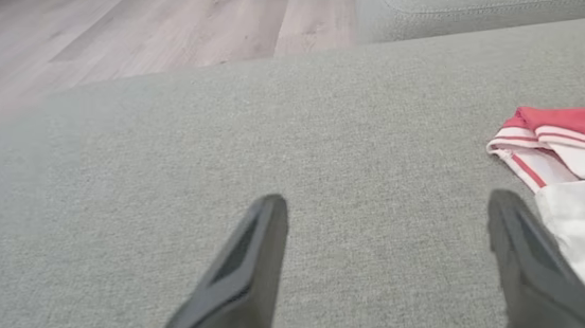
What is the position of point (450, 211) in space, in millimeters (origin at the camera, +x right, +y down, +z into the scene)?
(81, 24, 257)

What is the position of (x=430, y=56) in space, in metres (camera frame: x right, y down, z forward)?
(0.116, -0.091, 0.422)

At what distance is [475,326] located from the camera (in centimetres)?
20.5

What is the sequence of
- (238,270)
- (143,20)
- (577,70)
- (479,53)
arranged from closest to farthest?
(238,270) → (577,70) → (479,53) → (143,20)

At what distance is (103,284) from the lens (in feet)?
0.895

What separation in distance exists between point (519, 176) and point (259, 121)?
0.187 m

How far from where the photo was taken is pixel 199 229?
288 millimetres

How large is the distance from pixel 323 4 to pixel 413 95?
161.6 cm

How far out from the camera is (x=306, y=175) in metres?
0.307

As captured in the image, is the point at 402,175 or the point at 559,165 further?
the point at 402,175

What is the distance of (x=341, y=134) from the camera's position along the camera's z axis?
33.5 centimetres

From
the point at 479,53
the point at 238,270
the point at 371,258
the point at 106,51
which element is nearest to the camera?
the point at 238,270

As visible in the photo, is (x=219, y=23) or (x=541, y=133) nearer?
(x=541, y=133)

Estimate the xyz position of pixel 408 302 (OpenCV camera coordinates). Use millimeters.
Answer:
(51, 61, 221)

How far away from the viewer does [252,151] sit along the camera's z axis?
34.2 centimetres

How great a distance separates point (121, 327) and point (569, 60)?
343mm

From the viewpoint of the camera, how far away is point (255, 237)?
9.3 centimetres

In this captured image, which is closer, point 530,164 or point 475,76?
point 530,164

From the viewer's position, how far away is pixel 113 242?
0.973 ft

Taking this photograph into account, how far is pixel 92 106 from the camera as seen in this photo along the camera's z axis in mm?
474

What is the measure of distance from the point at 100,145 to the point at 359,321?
25.6 cm

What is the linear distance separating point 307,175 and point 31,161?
21.7cm

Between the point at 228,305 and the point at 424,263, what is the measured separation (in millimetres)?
173
